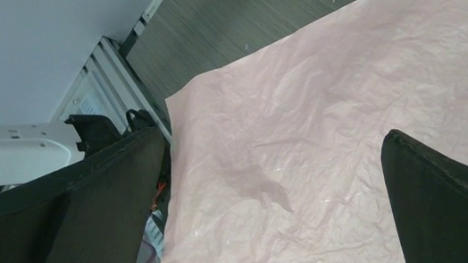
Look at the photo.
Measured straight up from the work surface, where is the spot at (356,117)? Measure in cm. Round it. 0
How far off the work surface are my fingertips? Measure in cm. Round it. 28
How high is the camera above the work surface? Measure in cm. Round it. 40
